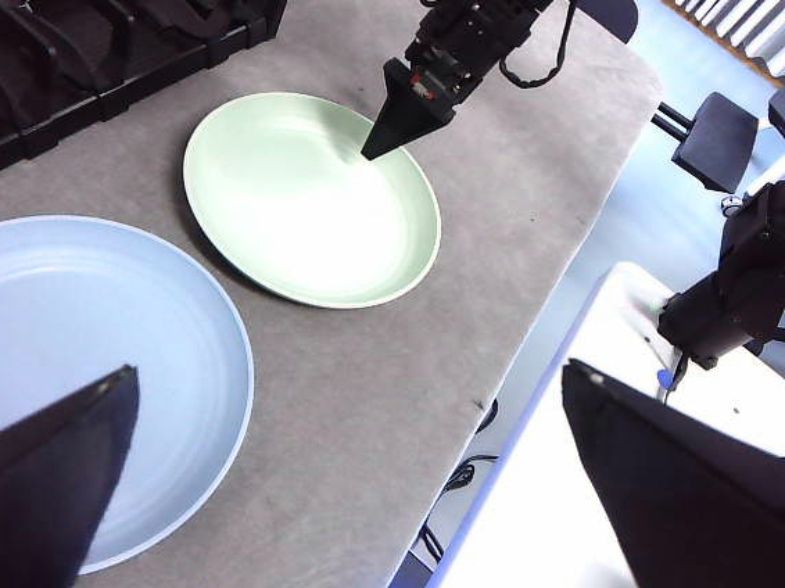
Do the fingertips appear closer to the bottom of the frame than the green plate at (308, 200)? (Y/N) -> Y
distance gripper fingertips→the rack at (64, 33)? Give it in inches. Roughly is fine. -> Approximately 18 in
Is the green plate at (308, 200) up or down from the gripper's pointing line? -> Down
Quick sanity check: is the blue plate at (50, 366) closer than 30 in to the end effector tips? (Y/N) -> Y
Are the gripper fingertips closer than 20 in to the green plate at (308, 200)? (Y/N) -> Y
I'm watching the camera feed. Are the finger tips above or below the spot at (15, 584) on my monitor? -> Above
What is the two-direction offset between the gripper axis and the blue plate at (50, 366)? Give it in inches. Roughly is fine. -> Left: 7 in; down: 4 in
